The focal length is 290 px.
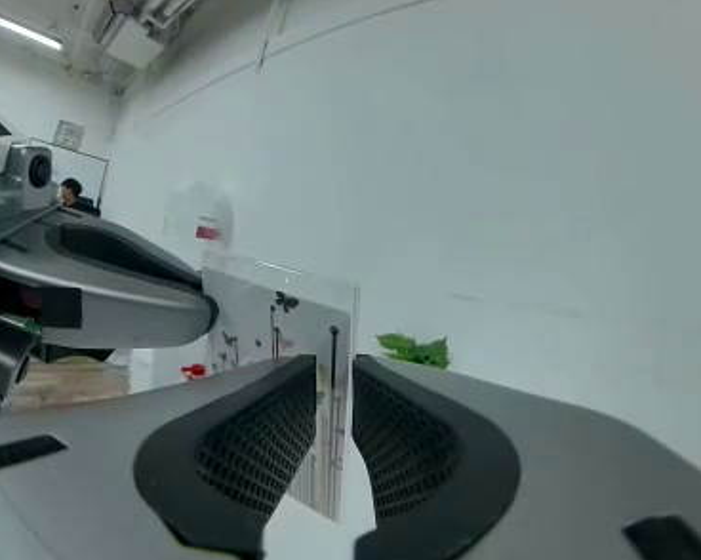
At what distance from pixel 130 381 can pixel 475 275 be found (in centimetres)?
164.0

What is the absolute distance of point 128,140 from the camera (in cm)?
264.3

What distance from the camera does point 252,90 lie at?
1.298m

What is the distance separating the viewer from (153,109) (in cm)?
224.9

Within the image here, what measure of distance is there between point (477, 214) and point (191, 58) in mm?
2764

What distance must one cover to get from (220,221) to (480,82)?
1235 millimetres

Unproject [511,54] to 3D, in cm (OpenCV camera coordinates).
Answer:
(49.3, -64.1, 62.0)

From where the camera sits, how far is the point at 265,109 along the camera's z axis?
121.6 centimetres

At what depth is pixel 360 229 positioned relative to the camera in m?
0.910

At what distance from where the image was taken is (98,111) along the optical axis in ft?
10.438

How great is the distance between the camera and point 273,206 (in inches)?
44.93

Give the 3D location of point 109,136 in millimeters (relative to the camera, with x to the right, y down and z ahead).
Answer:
(-3935, -2093, 3432)

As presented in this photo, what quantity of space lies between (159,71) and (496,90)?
366.3cm

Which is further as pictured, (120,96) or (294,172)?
(120,96)

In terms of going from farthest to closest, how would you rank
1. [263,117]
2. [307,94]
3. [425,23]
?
1. [263,117]
2. [307,94]
3. [425,23]

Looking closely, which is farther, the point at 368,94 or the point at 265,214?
the point at 265,214

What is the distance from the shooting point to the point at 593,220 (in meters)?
0.558
